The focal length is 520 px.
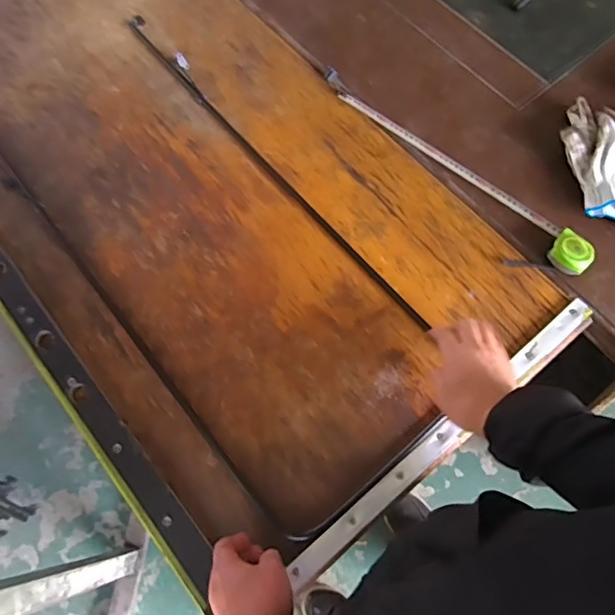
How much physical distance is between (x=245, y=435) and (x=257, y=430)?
0.055ft

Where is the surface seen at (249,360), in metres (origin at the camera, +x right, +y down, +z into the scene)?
(-0.080, 0.076, 0.744)

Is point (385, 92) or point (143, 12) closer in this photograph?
point (385, 92)

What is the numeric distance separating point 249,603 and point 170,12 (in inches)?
39.04

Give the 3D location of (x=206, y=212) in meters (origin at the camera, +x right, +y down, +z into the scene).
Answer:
(-0.156, -0.150, 0.832)

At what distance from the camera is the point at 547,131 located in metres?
0.826

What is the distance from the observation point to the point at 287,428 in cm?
70.8

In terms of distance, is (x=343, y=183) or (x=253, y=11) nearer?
(x=343, y=183)

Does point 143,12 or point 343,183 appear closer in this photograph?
point 343,183

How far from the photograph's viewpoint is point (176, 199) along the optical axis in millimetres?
849

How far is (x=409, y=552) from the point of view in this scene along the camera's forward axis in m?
0.433

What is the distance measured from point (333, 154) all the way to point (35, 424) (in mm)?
1156

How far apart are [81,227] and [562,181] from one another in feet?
2.486

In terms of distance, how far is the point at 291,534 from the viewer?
66.0 centimetres

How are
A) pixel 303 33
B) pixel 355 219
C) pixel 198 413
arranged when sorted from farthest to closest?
1. pixel 303 33
2. pixel 355 219
3. pixel 198 413

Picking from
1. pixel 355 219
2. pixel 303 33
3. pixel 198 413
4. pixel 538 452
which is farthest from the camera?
pixel 303 33

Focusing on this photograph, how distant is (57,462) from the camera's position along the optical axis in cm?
147.0

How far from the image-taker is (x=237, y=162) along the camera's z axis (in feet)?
2.821

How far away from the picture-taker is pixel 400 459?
2.245 ft

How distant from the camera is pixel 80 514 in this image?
142.2 centimetres

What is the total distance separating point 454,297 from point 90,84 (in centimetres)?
73.2

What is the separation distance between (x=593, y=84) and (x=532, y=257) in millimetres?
350

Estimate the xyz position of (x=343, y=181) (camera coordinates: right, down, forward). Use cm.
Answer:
(6.1, -20.3, 83.6)
